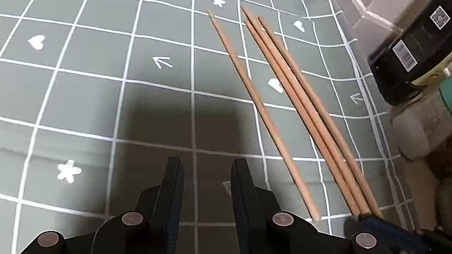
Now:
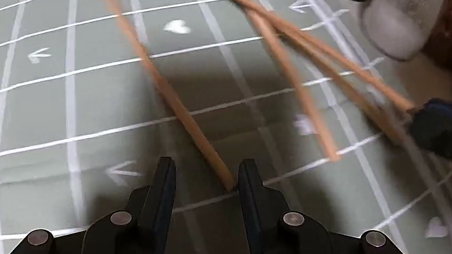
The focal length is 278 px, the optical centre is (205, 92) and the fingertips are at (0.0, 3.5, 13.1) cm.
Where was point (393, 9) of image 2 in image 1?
[417, 123]
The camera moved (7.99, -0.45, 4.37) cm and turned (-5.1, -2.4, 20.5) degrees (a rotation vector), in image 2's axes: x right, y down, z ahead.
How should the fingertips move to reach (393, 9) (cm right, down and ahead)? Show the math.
Match in image 1: (417, 123)
Lens distortion: too large to triangulate
Depth by eye ≈ 17.1 cm
Right of the camera ≈ 14.5 cm
Down from the camera ≈ -6.4 cm
Offset = (right, down, depth) − fingertips = (14.5, -6.4, 17.1) − (0.0, 3.5, 13.1) = (14.5, -9.9, 4.0) cm
Would the fingertips close on that exact spot? no
